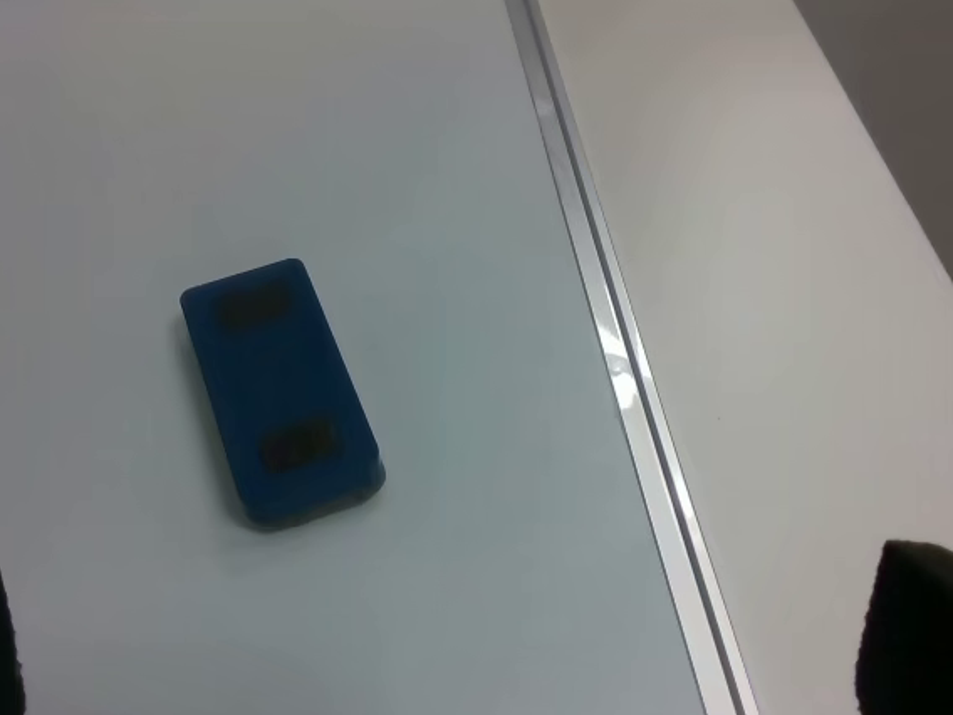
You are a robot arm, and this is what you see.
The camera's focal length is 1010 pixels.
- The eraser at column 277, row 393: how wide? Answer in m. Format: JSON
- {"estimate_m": 0.055}
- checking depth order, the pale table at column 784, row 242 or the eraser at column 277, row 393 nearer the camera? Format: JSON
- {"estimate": "eraser"}
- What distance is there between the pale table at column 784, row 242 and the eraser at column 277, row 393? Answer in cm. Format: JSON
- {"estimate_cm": 24.4}
